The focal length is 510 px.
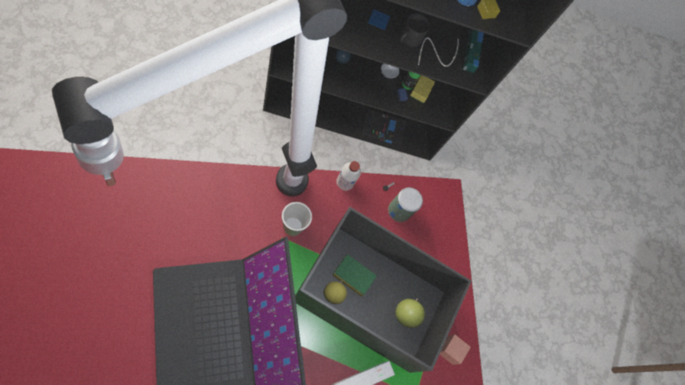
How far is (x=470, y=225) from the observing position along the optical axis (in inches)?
95.93

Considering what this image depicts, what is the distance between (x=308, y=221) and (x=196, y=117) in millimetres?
1161

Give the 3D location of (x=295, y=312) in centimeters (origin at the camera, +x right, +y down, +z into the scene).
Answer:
(-11.0, 28.1, 120.0)

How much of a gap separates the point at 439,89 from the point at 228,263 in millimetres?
1339

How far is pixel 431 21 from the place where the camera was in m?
2.02

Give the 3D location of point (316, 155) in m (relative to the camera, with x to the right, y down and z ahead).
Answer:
(-0.120, -0.174, 2.397)

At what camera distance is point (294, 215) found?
148.0 centimetres

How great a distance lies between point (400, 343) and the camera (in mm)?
1428

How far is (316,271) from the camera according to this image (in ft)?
4.76

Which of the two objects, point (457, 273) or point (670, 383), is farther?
point (670, 383)

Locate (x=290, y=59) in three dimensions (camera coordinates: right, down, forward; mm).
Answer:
(-220, -567, 2183)

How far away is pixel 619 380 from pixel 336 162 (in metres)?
1.63

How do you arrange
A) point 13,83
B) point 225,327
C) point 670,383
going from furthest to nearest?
point 670,383 → point 13,83 → point 225,327

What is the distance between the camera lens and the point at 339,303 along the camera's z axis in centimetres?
139.4

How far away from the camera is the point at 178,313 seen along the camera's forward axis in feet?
4.35

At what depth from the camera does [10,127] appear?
2.14 metres

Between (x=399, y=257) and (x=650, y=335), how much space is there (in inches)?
67.04

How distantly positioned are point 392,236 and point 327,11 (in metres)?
0.74

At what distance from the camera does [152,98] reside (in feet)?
2.63

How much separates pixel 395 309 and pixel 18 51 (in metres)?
2.03

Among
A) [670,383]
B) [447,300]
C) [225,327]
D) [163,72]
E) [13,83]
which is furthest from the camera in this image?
[670,383]

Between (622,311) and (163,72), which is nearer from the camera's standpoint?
(163,72)
